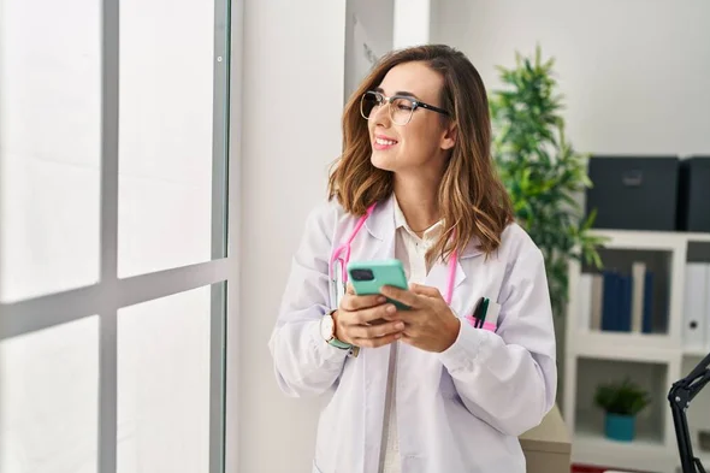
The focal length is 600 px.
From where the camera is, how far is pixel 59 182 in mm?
714

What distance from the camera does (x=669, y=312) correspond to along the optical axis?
2.96 meters

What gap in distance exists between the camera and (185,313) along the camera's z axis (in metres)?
1.14

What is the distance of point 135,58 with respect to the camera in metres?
0.89

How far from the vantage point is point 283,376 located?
119cm

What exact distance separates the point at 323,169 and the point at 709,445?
8.88 feet

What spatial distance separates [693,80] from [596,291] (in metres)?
1.27

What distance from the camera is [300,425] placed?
1.39 metres

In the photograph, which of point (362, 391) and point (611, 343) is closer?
point (362, 391)

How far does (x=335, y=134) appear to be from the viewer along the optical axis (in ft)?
4.47

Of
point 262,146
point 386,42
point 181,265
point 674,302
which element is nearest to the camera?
point 181,265

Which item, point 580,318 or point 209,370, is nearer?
point 209,370

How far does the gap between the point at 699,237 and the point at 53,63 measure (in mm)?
2967

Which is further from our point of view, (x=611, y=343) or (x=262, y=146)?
(x=611, y=343)

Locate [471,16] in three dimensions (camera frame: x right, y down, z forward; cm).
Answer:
(67, -126, 347)

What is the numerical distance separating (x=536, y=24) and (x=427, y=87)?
8.32ft

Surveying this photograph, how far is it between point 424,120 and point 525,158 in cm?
191

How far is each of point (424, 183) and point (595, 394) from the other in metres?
2.55

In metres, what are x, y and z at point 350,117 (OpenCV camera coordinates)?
(-0.01, -0.25, 1.27)

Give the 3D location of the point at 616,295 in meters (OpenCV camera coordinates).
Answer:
(1.31, 0.30, 3.03)

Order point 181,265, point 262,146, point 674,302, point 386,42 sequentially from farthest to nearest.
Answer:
1. point 674,302
2. point 386,42
3. point 262,146
4. point 181,265

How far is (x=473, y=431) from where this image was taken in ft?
3.70

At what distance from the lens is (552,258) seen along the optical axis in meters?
3.24
